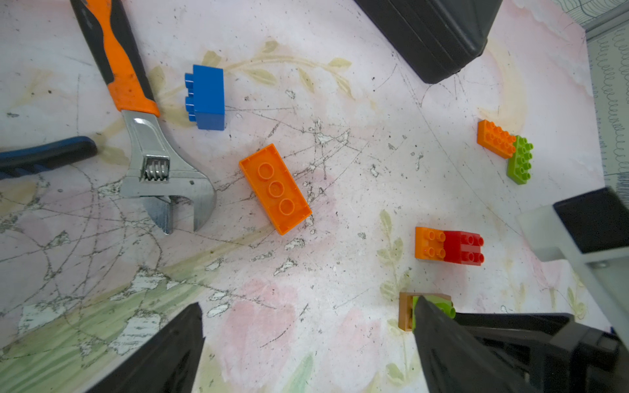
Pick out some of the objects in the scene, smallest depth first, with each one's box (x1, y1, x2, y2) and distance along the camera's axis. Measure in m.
- blue toy brick: [185, 65, 225, 131], 0.148 m
- adjustable wrench: [70, 0, 216, 234], 0.150 m
- orange toy brick: [239, 144, 312, 235], 0.178 m
- red toy brick: [444, 231, 485, 266], 0.227 m
- black plastic case: [355, 0, 502, 84], 0.231 m
- orange toy brick: [415, 227, 446, 261], 0.237 m
- orange toy brick: [477, 120, 516, 159], 0.299 m
- green toy brick: [507, 136, 533, 185], 0.322 m

